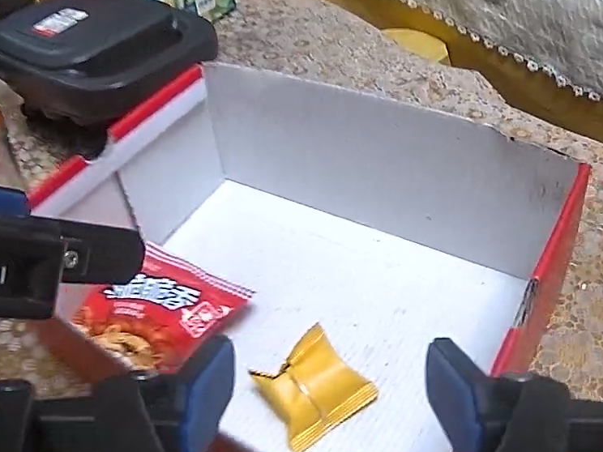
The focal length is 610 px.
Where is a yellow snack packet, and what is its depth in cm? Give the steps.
Pixel: (314, 390)
Edge pixels: (275, 412), (344, 363)
Size in pixels = √((344 − 275)² + (412 − 363)²) = 85 px
Real size ≈ 4.7 cm
Distance = focal length × real size / size in pixels = 610 × 4.7 / 85 = 33.7 cm
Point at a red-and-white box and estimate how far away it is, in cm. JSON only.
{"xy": [395, 225], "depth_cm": 41.6}
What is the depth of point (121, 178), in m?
0.384
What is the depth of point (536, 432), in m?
0.078
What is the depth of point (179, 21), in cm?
53.7
